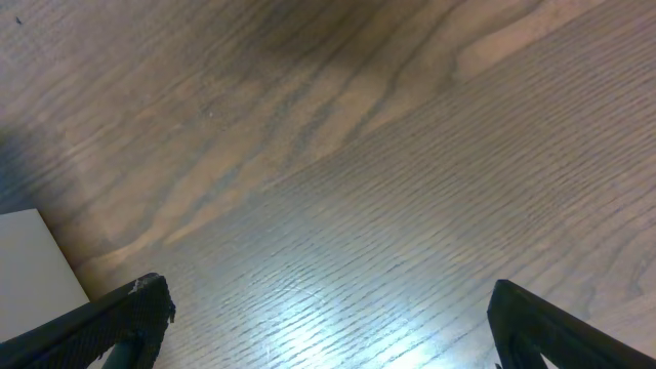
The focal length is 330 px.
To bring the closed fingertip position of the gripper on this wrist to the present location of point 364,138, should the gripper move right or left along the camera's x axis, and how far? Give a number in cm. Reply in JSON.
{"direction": "right", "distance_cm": 2.6}

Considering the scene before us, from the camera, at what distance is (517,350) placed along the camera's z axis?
0.083 metres

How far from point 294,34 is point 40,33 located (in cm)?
16.8

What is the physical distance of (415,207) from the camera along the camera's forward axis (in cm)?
21.7

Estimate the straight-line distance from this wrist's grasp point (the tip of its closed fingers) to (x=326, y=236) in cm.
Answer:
12.7

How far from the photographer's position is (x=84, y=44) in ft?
0.710

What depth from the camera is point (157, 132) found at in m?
0.220

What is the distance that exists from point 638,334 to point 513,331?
218 mm

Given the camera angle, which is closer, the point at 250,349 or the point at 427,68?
the point at 427,68

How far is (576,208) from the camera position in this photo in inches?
8.37

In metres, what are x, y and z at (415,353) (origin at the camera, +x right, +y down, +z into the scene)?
(0.062, 0.117, 0.227)

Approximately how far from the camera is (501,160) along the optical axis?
0.695ft

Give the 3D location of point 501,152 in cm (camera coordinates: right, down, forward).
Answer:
(11.3, -2.0, 21.1)

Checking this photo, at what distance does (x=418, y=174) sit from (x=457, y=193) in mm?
28

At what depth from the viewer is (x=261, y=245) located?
0.225 m

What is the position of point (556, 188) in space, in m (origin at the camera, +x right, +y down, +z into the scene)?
(0.149, 0.003, 0.212)

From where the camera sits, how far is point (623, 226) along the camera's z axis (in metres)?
0.212

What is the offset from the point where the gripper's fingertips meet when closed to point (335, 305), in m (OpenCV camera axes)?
(0.007, 0.049, 0.132)

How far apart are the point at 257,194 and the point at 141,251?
0.301 ft

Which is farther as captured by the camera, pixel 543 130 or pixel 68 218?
pixel 68 218

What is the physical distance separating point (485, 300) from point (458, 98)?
13.5 cm

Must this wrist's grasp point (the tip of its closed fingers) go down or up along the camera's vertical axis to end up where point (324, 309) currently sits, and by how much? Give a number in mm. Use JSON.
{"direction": "down", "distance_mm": 51}

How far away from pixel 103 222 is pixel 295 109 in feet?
0.509

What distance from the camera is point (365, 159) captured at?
216 millimetres
